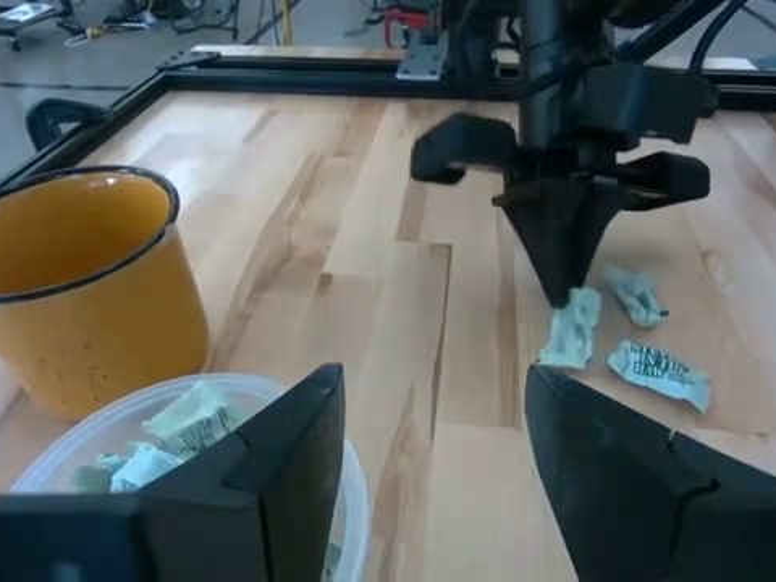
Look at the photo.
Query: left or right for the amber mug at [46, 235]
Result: Left
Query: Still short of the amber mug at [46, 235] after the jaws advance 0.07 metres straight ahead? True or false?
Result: True
